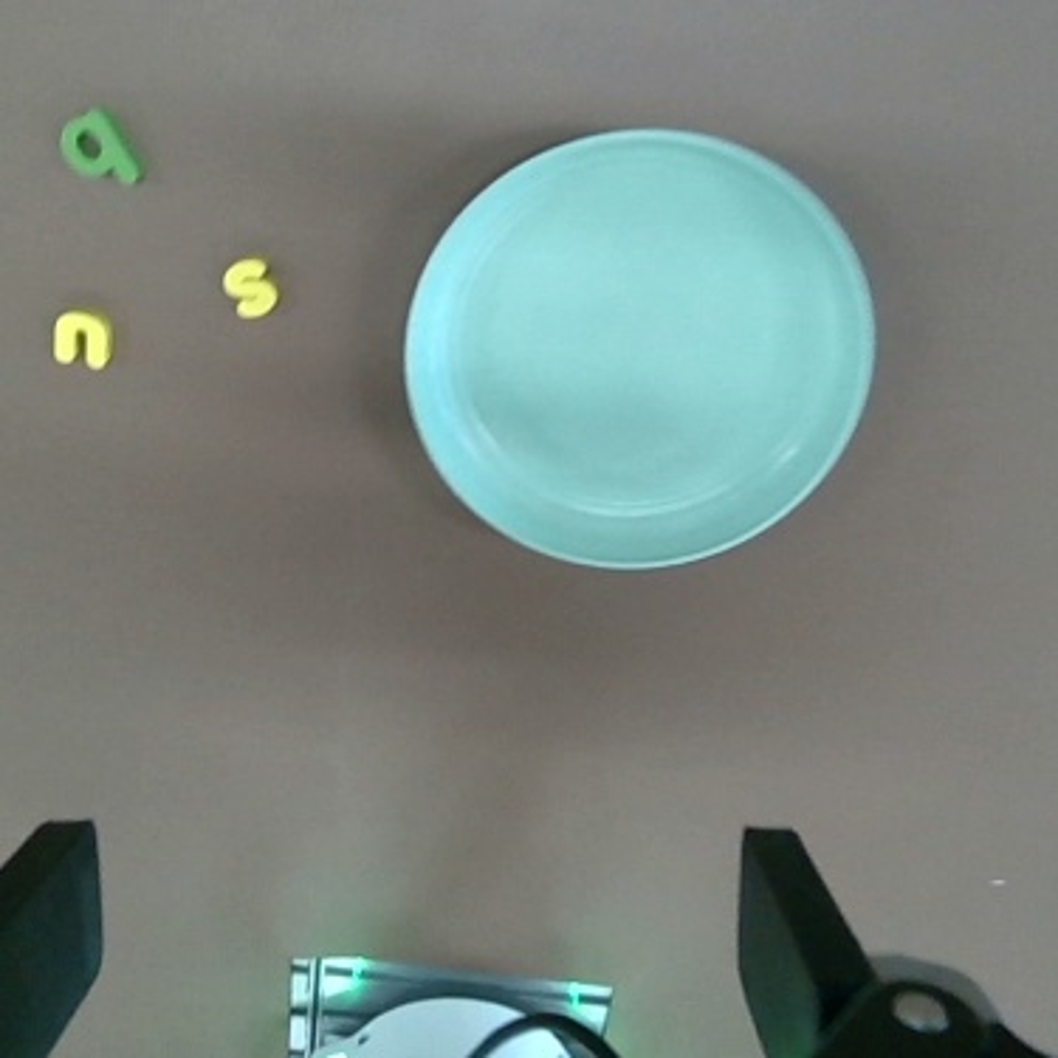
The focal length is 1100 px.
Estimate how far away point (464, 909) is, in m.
0.631
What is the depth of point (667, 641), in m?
0.553
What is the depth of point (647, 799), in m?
0.593
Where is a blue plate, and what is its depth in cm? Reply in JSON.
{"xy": [639, 359], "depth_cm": 49.0}
